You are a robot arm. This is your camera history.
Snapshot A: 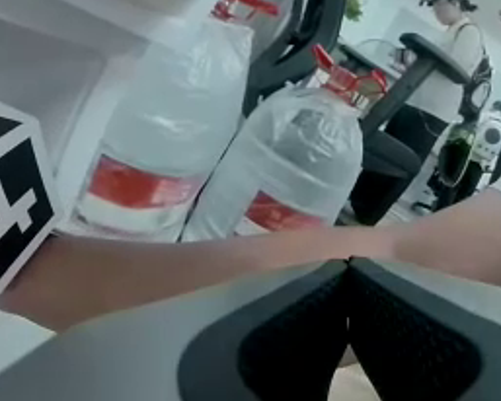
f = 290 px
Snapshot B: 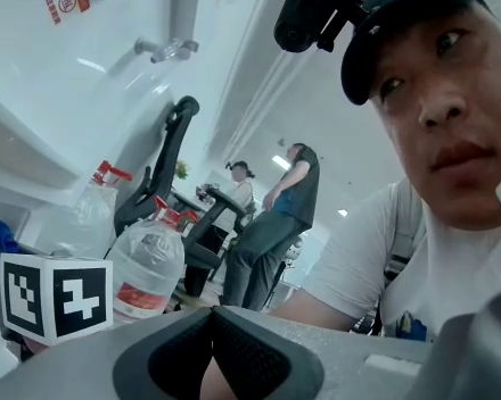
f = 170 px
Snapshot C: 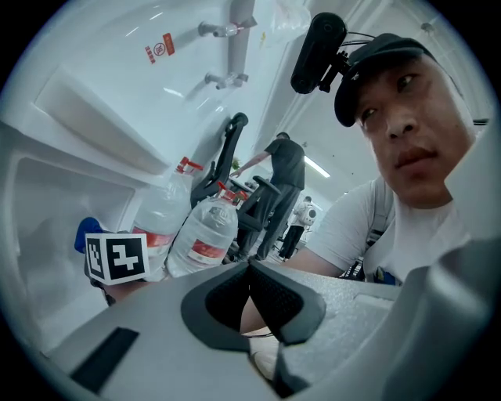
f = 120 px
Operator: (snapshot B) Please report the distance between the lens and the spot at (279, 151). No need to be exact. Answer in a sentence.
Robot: Its depth is about 4569mm.
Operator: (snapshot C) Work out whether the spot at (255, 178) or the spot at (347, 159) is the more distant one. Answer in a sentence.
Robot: The spot at (347, 159) is the more distant one.
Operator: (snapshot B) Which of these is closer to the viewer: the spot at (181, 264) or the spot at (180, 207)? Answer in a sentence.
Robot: The spot at (181, 264) is closer.
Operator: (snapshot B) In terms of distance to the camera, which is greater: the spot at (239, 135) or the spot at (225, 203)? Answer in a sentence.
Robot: The farther one is the spot at (239, 135).
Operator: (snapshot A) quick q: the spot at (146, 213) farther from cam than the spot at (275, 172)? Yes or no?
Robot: no
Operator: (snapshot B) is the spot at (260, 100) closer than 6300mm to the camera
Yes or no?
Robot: yes
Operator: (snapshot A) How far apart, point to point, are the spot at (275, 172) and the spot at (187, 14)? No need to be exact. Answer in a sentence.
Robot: That's roughly 336mm.
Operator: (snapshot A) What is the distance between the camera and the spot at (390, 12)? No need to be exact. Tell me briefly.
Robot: 3630mm or so.
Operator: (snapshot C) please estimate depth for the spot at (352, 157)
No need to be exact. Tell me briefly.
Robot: 3081mm, roughly.
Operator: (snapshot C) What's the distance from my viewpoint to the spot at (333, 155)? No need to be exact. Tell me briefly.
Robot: Depth: 3491mm.
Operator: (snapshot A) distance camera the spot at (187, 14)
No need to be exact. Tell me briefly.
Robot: About 205mm from the camera.
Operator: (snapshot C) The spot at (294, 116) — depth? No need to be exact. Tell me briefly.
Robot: About 2435mm.
